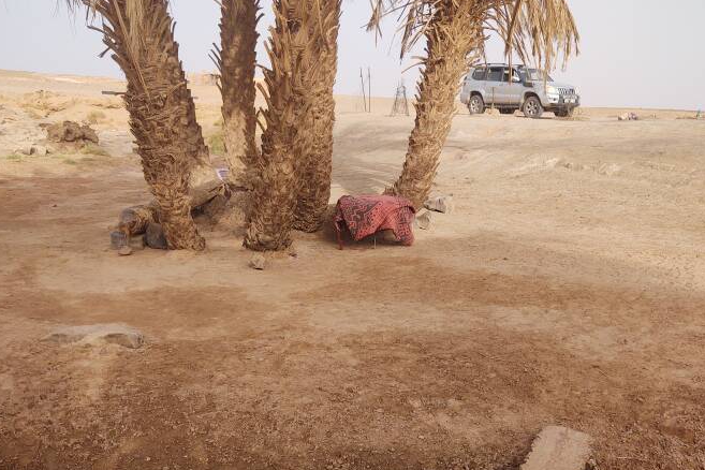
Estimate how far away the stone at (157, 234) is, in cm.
755.1
